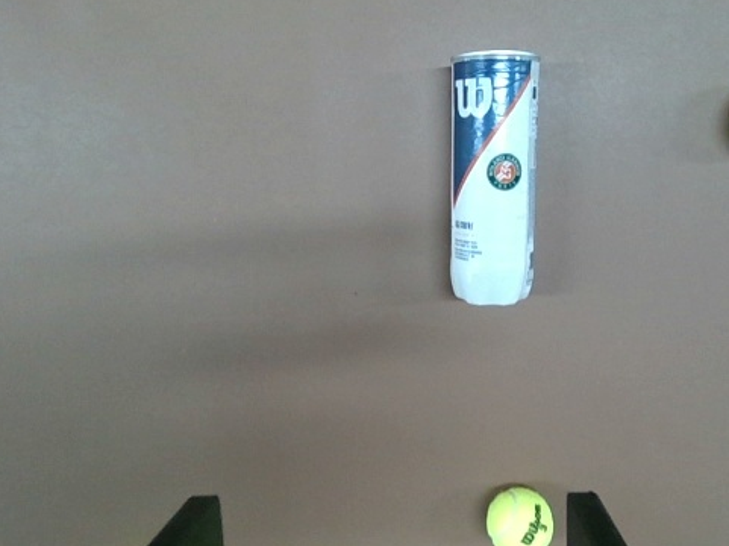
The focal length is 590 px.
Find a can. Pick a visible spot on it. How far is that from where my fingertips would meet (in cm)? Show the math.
Where the fingertips would meet: at (395, 502), depth ≈ 16.4 cm
Can: at (493, 82), depth ≈ 46.5 cm
Ahead = object depth - fingertip depth = 46.5 - 16.4 = 30.1 cm
Right of the fingertips ≈ 5.8 cm
Down from the fingertips ≈ -22.4 cm
Total distance = sqrt(ahead^2 + right^2 + down^2) = sqrt(30.1^2 + 5.8^2 + (-22.4)^2) = 38.0 cm
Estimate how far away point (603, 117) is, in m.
0.53
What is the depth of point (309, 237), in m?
0.57
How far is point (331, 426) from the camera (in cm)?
61.8
